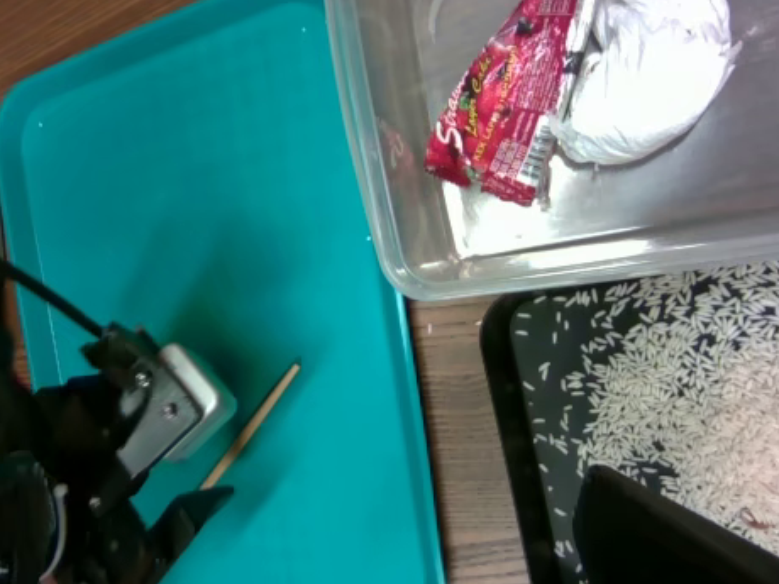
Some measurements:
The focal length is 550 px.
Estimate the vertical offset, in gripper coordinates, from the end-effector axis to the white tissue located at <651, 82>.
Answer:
up: 57 mm
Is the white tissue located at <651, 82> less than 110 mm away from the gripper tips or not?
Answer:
no
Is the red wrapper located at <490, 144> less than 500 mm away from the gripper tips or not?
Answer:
yes
